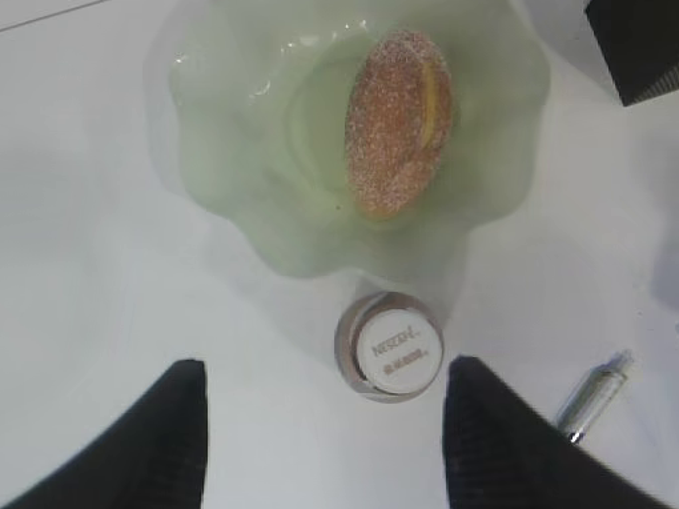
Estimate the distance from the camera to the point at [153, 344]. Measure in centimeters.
41.5 centimetres
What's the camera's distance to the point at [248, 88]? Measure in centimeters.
41.6 centimetres
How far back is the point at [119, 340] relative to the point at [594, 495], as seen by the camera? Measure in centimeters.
33.8 centimetres
